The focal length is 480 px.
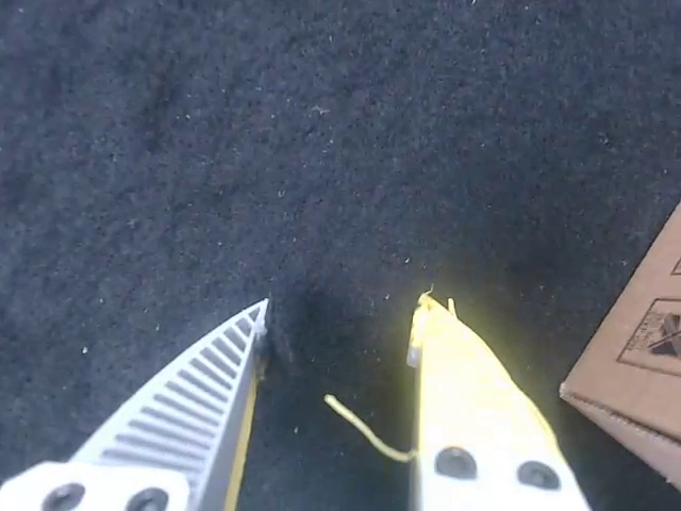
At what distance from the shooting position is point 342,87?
141mm

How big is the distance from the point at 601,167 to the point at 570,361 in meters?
0.058

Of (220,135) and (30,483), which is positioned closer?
(30,483)

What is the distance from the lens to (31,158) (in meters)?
0.130

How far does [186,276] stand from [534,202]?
0.103m

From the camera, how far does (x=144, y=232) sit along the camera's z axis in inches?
5.23

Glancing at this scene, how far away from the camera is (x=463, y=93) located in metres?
0.145

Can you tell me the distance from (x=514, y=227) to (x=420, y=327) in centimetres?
5.1

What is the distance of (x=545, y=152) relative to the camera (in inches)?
5.70

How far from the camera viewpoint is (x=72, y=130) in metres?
0.131

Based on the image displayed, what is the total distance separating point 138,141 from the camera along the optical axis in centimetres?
13.3

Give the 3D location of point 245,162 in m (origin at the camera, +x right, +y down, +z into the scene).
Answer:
(-0.023, -0.024, 0.137)

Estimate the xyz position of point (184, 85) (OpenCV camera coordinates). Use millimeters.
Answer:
(-40, -45, 135)

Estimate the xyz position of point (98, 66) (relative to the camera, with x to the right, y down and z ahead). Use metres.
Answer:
(-0.063, -0.050, 0.133)

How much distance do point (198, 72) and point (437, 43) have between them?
0.231 ft

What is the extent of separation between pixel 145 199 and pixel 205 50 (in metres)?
0.045

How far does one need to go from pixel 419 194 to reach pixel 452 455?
80 mm

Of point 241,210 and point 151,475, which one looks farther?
point 241,210

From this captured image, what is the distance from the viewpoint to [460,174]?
143mm

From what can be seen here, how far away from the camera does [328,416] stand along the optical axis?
137 mm

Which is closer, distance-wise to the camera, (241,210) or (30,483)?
(30,483)
